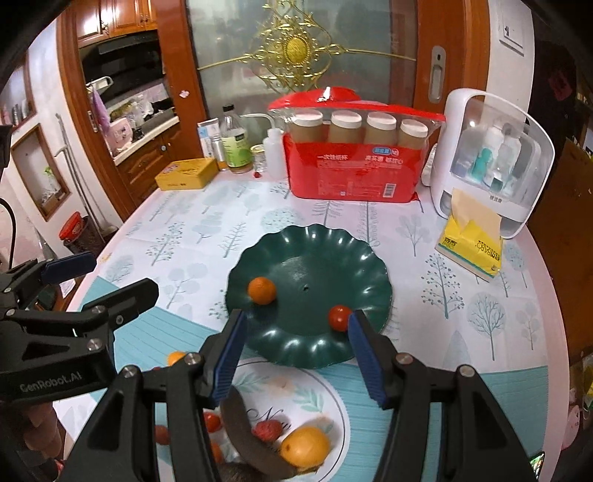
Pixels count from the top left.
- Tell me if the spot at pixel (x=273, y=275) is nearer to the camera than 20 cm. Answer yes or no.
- No
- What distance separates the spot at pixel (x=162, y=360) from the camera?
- About 27 cm
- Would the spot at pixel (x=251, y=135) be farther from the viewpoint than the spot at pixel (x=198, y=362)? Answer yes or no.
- Yes
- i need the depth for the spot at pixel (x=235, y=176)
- About 59 cm
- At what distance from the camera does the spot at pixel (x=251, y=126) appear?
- About 53 cm
